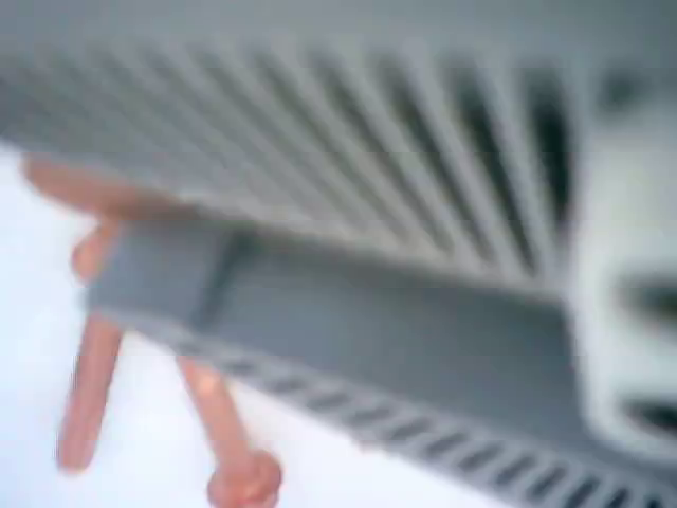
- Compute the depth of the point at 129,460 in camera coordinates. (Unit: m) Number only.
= 0.201
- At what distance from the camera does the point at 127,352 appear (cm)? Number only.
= 23.6
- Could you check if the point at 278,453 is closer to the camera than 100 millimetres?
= no
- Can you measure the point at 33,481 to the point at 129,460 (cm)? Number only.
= 4.0
